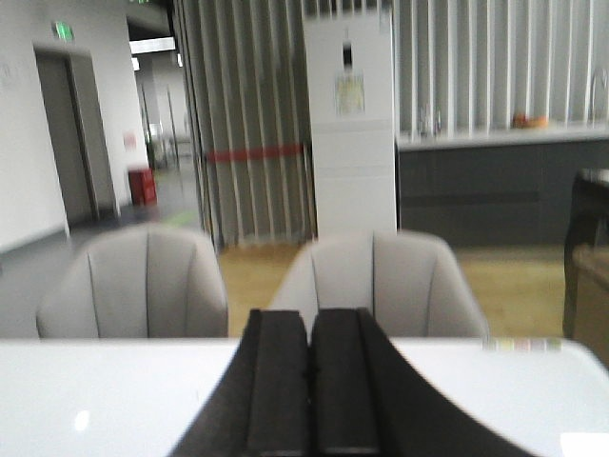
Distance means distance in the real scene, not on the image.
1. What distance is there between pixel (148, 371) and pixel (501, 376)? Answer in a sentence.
The segment joining pixel (148, 371) and pixel (501, 376) has a length of 63.4 centimetres.
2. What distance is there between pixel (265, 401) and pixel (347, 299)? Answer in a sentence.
The segment joining pixel (265, 401) and pixel (347, 299) has a length of 102.2 centimetres.
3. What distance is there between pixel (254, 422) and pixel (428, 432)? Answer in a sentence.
The segment joining pixel (254, 422) and pixel (428, 432) has a length of 2.9 centimetres.
